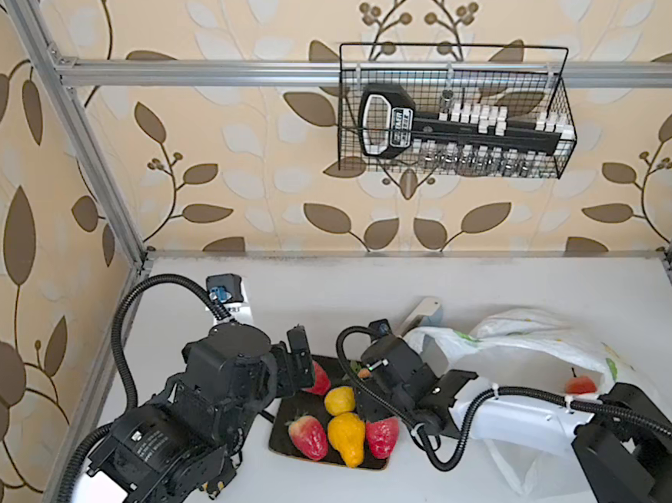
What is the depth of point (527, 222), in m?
1.201
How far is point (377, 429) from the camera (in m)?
0.901
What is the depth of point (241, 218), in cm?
119.3
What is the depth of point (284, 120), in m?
1.019
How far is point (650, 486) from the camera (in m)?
0.509
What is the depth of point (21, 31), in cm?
87.4
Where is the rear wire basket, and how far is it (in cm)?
(391, 120), 85.0 cm
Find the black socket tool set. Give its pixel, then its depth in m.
(483, 137), 0.836 m
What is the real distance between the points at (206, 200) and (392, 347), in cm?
61.6
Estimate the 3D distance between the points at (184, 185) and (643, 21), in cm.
85.9
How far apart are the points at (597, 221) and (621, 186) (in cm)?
9.2
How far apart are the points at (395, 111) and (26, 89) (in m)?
0.592
